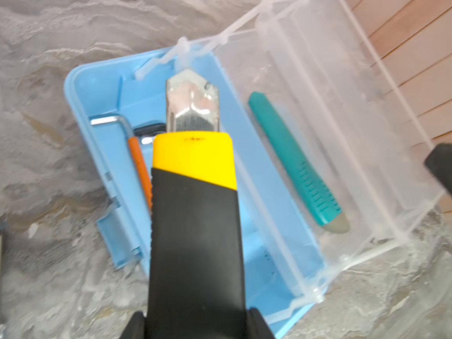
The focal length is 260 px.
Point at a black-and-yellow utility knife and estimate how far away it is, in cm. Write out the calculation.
Position in the image: (194, 220)
Edges: (151, 234), (240, 234)
Size in the image = 240 - 151 = 89 px
Physical size ≈ 3.0 cm
Depth = focal length · physical size / size in the image = 260 · 3.0 / 89 = 8.8 cm
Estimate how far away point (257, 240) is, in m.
0.311
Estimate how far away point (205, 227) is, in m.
0.088
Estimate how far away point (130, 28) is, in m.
0.336
